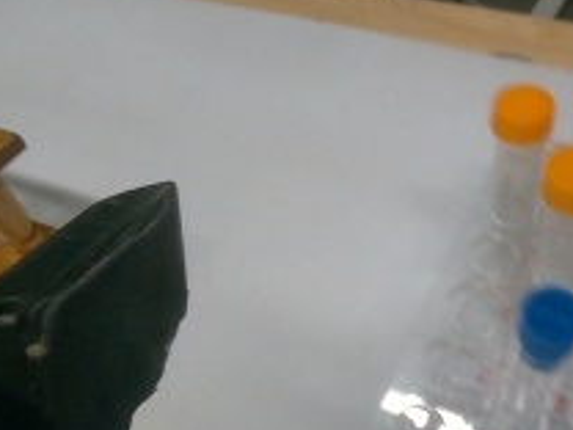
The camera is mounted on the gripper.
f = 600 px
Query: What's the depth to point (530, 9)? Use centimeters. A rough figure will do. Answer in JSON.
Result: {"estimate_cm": 152}
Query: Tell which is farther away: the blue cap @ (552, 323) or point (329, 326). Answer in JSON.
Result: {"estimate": "point (329, 326)"}
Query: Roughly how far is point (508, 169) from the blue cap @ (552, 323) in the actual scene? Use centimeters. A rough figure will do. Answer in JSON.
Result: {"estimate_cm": 8}
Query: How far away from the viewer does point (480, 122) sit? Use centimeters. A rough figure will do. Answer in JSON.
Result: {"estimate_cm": 36}
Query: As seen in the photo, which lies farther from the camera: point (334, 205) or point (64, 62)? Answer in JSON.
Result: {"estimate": "point (64, 62)"}
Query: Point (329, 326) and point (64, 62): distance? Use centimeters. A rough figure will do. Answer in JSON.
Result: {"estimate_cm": 33}
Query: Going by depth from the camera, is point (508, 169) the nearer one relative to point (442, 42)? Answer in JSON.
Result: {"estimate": true}
